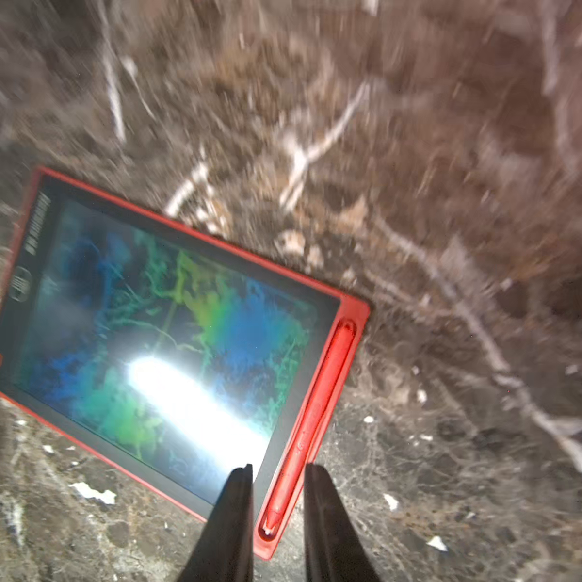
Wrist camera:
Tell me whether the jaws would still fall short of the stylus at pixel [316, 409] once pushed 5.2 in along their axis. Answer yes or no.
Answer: No.
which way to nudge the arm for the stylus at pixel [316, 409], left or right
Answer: My answer: right.
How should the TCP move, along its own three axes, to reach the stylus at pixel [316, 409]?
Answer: Shift 0.8 in right, 1.4 in down and 2.5 in forward.
